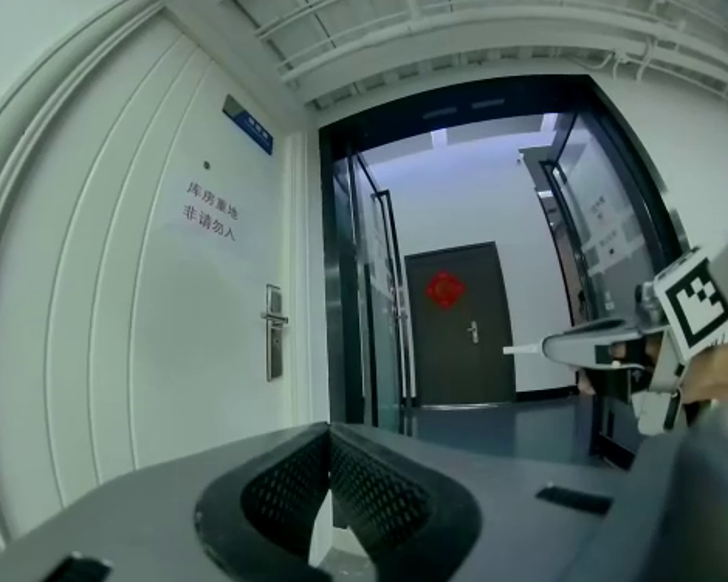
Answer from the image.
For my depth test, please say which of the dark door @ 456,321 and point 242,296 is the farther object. dark door @ 456,321
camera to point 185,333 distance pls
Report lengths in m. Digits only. 0.446
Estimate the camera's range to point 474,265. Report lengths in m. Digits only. 3.590
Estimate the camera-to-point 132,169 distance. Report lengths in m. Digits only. 0.345
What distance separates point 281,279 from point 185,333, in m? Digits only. 0.450
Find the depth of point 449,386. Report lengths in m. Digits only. 3.295
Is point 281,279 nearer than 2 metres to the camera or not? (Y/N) Y.
